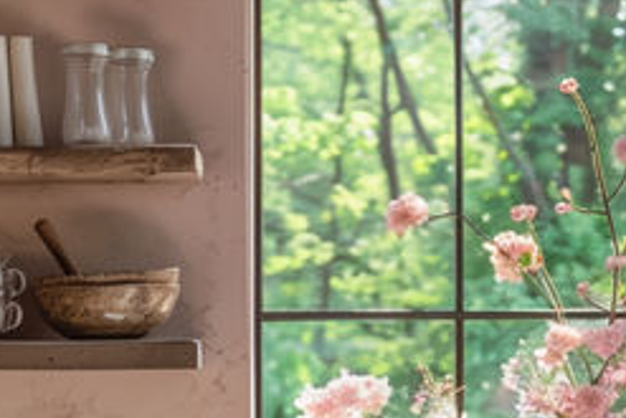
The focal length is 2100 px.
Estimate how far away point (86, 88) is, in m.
3.988
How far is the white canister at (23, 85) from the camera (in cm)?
401.2
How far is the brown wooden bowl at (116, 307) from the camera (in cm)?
389.6
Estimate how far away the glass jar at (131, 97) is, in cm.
401.6
